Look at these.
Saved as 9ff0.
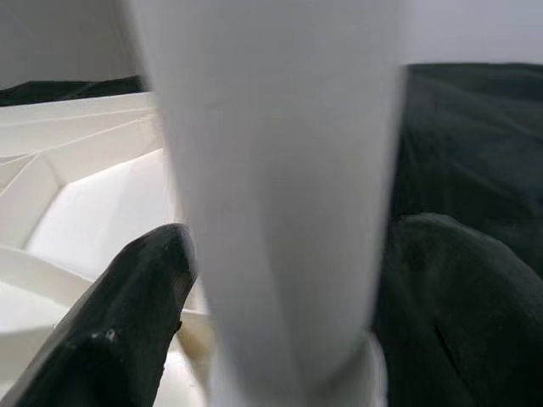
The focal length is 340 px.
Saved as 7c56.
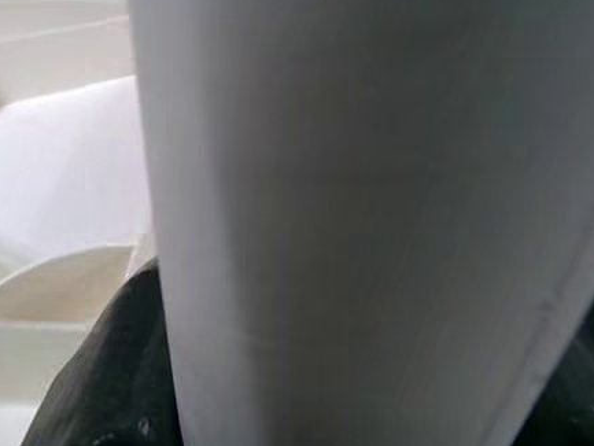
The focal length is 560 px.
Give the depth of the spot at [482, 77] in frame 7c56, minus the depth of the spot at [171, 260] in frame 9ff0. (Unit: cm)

-2.9 cm.

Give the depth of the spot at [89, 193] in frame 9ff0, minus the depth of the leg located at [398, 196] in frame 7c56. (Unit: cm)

28.5 cm.

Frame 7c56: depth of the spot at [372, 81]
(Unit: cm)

4.6 cm.

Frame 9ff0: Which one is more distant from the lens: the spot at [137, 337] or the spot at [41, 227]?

The spot at [41, 227].

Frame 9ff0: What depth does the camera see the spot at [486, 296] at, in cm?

6.3 cm.

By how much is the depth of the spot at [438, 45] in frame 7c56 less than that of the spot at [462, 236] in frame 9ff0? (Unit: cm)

2.9 cm.

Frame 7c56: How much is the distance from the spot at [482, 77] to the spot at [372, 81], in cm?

0.9 cm.

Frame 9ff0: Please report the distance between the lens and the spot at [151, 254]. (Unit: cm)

7.2 cm.

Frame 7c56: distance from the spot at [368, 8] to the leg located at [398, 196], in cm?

1.6 cm.

